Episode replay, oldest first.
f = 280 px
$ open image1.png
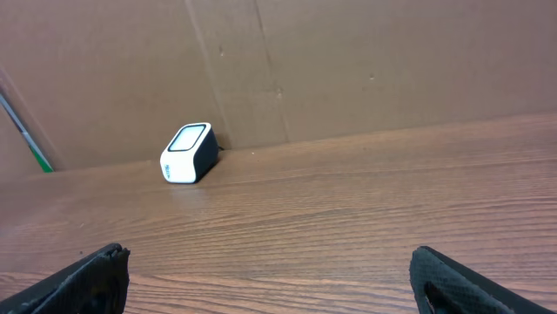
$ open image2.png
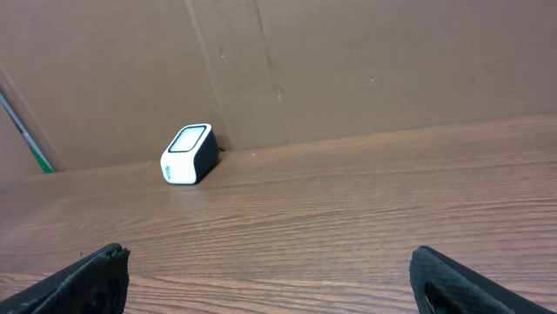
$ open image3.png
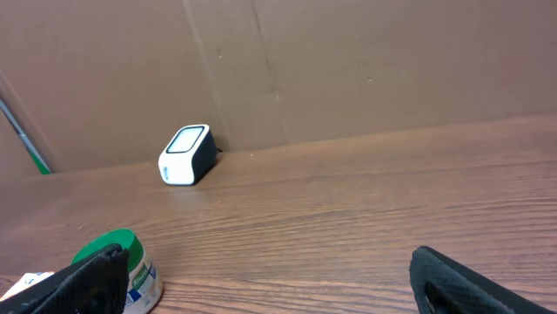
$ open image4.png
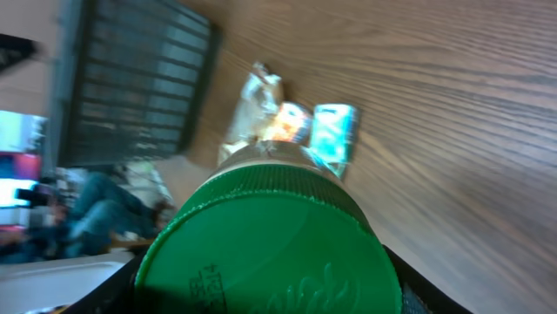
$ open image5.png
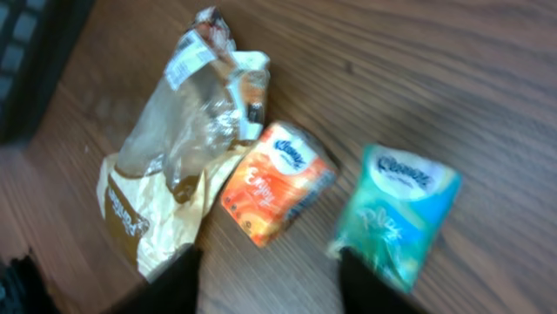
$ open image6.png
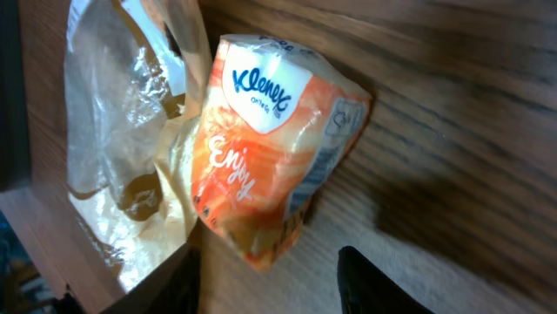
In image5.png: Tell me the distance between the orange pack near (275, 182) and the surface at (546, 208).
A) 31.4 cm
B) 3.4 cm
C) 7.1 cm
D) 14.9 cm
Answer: D)
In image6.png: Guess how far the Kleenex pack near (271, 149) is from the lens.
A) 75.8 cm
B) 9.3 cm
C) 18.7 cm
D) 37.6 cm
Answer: B)
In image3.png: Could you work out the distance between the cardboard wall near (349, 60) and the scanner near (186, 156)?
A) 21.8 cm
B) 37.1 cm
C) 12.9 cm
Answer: B)
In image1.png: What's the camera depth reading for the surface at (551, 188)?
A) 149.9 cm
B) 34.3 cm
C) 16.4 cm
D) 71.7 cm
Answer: B)
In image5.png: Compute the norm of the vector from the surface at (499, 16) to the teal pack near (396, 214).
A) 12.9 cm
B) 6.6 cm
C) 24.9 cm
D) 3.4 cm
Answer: A)
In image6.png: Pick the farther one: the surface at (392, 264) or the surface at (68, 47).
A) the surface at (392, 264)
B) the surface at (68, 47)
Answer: B)
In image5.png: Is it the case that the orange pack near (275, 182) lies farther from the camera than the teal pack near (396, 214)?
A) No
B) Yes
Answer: B)
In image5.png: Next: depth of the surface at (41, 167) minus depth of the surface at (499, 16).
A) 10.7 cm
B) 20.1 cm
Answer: B)
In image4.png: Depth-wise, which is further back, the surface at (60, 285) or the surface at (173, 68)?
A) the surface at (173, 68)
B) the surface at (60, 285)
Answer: A)
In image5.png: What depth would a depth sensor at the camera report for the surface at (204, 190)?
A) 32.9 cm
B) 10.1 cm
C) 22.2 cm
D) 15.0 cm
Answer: C)
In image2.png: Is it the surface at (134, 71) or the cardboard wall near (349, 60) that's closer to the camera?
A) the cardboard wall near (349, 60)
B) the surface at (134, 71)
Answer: A)
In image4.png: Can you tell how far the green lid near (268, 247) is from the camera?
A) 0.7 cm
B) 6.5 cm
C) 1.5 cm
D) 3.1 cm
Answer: B)
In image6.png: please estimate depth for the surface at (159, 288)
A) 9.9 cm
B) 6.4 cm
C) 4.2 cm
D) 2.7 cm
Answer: B)
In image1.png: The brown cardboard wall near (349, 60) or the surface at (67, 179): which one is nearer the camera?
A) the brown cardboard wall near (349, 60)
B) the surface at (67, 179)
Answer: A)
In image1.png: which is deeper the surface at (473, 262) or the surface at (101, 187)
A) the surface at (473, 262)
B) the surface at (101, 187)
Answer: B)
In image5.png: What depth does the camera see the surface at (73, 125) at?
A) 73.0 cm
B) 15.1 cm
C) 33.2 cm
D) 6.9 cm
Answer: C)
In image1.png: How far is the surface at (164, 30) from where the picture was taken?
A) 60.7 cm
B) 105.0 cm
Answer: A)
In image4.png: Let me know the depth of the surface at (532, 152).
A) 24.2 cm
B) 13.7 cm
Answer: A)
